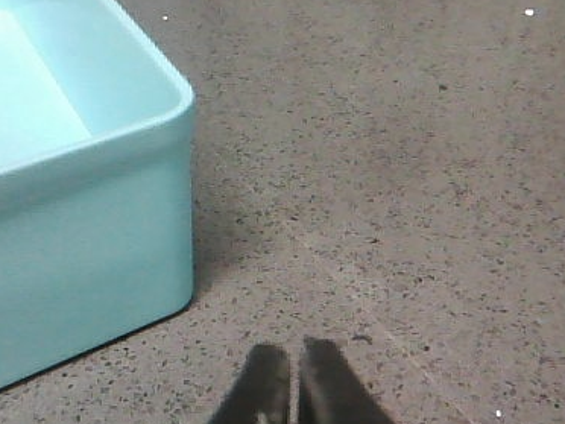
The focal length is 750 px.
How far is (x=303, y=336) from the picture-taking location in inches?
12.03

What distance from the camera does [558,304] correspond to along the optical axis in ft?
1.039

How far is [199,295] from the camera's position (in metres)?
0.322

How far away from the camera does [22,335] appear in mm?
269

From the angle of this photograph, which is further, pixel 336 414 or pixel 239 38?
pixel 239 38

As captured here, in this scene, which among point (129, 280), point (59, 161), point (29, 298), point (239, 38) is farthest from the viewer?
point (239, 38)

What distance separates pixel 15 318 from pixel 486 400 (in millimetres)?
174

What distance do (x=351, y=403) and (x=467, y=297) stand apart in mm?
241

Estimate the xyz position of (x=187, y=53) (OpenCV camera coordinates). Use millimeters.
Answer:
(-59, -98, 465)

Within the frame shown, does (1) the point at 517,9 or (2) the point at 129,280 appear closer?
(2) the point at 129,280

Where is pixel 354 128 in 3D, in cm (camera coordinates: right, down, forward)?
(3.9, -4.6, 40.9)

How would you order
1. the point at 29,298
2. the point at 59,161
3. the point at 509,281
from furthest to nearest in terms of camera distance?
1. the point at 509,281
2. the point at 29,298
3. the point at 59,161

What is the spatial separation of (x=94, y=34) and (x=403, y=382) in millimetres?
194

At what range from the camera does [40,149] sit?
38.6 cm

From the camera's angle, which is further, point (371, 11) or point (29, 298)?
point (371, 11)

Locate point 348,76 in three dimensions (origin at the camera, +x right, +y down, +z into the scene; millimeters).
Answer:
(39, -81, 448)

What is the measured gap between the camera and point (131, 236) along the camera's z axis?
0.264 metres

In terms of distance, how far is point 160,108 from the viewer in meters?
0.272

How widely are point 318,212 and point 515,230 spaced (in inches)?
3.65

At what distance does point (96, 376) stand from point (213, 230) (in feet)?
0.295

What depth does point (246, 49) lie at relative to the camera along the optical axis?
47.1 cm

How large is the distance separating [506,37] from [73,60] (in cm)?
27.2

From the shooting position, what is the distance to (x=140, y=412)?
11.08 inches
